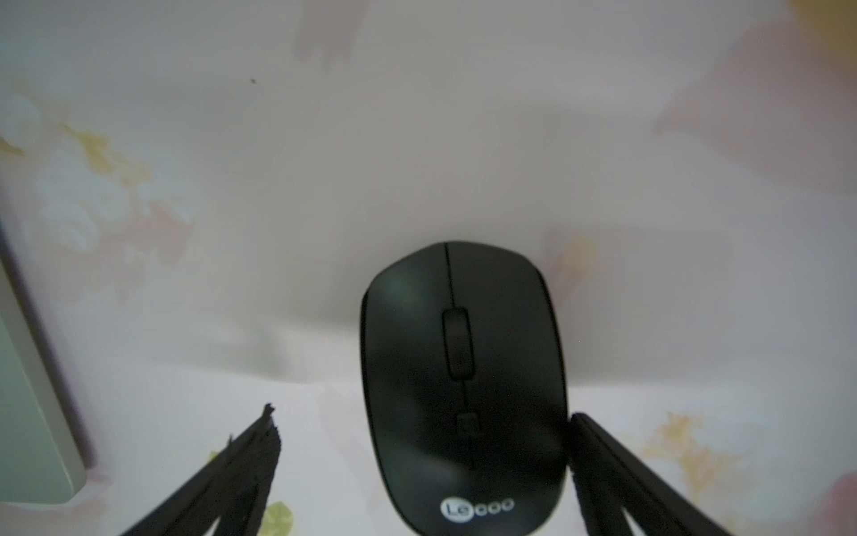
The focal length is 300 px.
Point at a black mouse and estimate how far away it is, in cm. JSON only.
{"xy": [504, 454], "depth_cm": 7.8}
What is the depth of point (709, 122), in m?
0.08
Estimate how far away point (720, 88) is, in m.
0.07
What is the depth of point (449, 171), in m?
0.08
